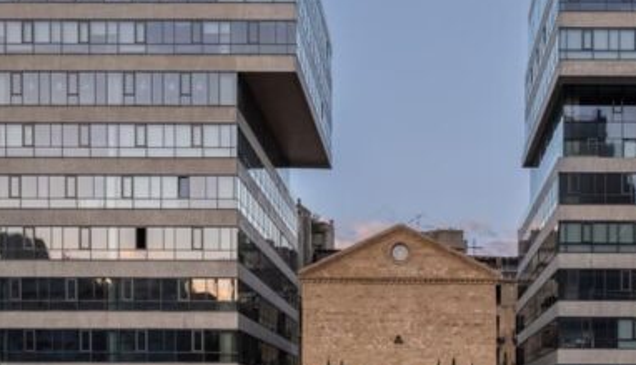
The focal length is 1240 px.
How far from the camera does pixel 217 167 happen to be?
8056 cm

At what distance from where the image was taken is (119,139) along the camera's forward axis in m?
80.9

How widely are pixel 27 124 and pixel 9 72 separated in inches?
139

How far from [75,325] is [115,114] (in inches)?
541

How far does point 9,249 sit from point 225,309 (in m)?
14.4

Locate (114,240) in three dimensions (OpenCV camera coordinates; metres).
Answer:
(-13.07, 3.72, 80.97)

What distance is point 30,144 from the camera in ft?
267

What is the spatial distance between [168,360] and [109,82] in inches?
720

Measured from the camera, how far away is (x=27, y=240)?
267ft

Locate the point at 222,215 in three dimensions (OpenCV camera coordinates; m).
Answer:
(-6.14, 2.13, 80.53)

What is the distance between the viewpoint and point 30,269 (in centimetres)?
8097

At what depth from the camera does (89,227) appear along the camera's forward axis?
266ft

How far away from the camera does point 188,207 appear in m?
80.7

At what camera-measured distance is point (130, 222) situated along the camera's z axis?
265ft

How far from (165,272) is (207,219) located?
14.1 feet

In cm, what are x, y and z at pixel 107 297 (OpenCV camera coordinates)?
(-1342, 732, 8069)

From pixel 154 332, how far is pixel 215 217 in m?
8.29

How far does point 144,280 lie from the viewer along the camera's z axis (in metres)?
80.7
